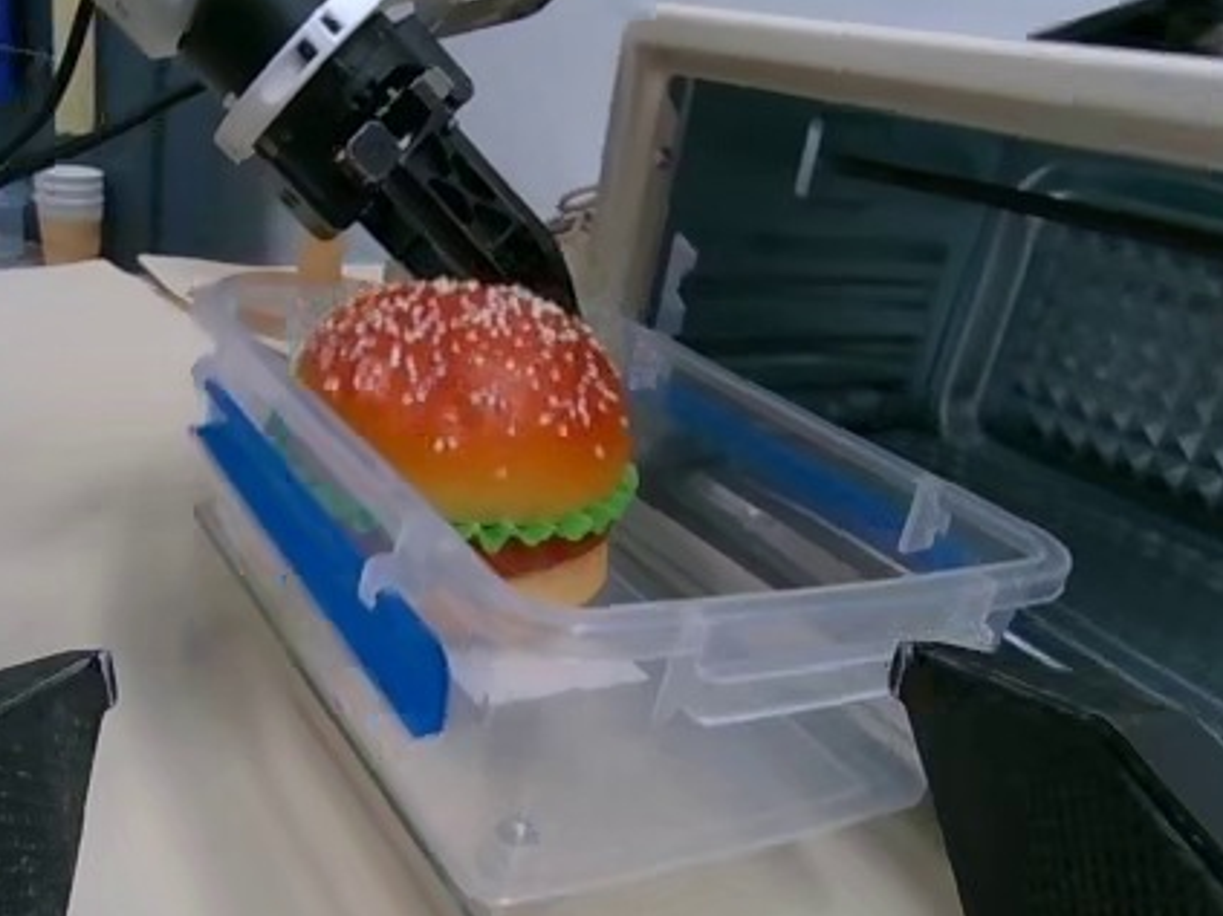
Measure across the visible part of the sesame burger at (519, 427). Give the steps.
True size ≈ 8.5 cm
Edge pixels: (378, 289), (615, 522)
Apparent size = √((615 − 378)² + (522 − 289)²) = 332 px
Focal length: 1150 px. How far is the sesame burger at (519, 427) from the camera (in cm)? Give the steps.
Distance = focal length × true size / apparent size = 1150 × 8.5 / 332 = 29.4 cm
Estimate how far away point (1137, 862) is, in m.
0.07
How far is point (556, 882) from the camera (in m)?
0.25
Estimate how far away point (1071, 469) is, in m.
0.46
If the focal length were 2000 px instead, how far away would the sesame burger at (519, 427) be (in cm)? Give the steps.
Distance = focal length × true size / apparent size = 2000 × 8.5 / 332 = 51.2 cm
